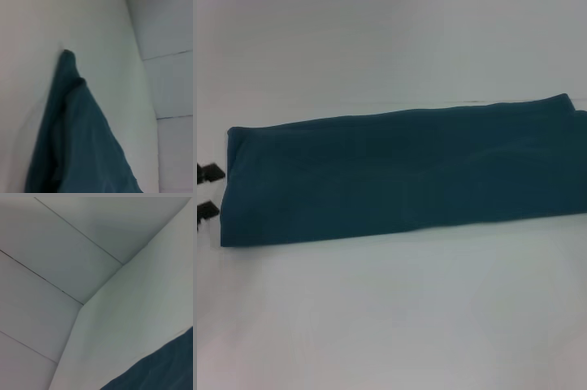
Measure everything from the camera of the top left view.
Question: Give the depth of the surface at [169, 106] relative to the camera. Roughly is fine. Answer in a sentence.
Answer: From where the picture was taken, the surface at [169, 106] is about 48in away.

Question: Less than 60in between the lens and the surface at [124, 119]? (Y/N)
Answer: Y

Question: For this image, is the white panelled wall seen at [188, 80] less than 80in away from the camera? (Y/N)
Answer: Y

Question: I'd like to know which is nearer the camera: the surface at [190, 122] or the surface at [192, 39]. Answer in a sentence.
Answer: Between the surface at [190, 122] and the surface at [192, 39], the one that comes first in depth is the surface at [192, 39].

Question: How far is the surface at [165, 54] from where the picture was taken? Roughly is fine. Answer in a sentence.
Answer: Along the camera's viewing axis, the surface at [165, 54] is 40in out.

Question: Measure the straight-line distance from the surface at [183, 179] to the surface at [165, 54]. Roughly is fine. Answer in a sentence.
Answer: Measured in 3D, the distance from the surface at [183, 179] to the surface at [165, 54] is 21in.

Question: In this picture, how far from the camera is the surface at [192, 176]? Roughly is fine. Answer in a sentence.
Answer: The surface at [192, 176] has a depth from the camera of 40in.

